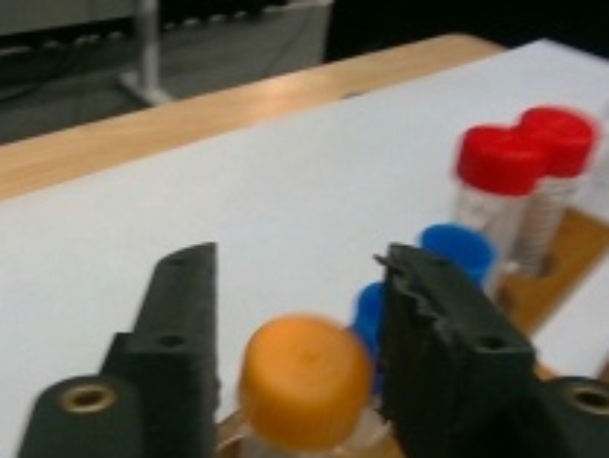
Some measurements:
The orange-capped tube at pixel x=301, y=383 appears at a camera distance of 9.6 cm.
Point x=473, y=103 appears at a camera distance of 53.6 cm.
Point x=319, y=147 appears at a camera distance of 43.9 cm.
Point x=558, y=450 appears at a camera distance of 6.5 cm.
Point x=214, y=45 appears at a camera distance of 236.9 cm.
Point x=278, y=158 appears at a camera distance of 41.9 cm.
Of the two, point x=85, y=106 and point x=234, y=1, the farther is point x=234, y=1.
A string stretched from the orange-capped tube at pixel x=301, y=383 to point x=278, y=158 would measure 33.1 cm.
